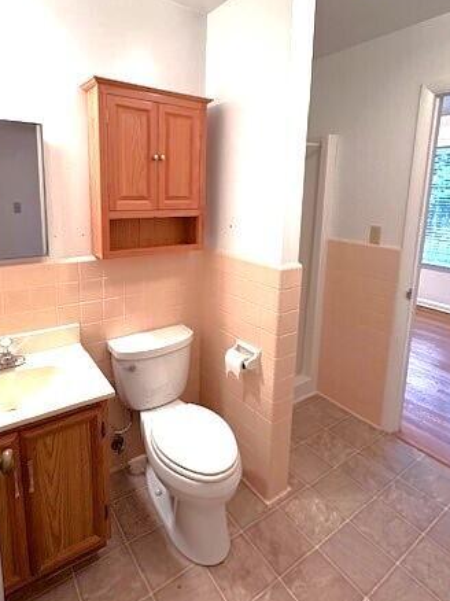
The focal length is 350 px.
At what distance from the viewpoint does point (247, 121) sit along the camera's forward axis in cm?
155

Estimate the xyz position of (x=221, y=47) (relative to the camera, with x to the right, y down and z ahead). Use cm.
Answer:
(-2, -125, 158)

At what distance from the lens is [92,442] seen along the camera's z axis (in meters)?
1.37

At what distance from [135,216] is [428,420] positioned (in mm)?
2336

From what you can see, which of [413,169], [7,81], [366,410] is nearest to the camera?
[7,81]

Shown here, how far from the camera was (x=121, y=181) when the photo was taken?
1431mm

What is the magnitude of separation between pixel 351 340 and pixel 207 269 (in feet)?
3.72

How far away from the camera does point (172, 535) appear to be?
1673 millimetres

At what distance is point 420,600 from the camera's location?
60.9 inches

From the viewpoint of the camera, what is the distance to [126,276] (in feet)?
5.61

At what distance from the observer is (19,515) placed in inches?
50.3

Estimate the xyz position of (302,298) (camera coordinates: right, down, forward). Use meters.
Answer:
(0.55, -0.04, 2.64)

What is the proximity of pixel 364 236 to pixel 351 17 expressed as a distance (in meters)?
1.22

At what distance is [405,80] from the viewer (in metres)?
1.89

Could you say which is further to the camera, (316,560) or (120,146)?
(316,560)

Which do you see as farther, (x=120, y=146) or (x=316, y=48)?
(x=316, y=48)

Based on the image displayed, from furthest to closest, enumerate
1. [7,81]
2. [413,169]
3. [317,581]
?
[413,169] → [317,581] → [7,81]

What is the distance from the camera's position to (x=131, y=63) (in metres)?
1.45

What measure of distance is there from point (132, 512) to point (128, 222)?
1360mm

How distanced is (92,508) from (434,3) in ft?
8.78

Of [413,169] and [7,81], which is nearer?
[7,81]

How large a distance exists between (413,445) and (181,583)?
155cm

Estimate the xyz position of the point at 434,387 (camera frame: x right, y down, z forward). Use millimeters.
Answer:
(1602, 635, 3019)
